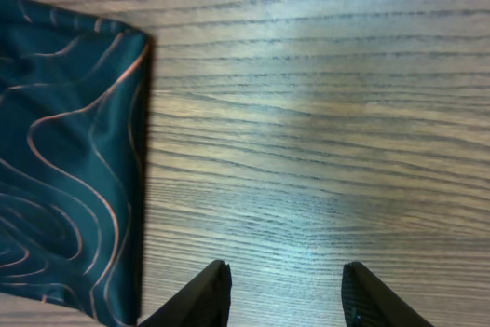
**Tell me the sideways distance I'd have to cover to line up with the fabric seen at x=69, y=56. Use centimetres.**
left 12 cm

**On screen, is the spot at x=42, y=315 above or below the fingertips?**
below

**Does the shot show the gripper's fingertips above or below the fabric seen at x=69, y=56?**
below

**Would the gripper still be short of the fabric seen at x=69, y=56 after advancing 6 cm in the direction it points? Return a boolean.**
true

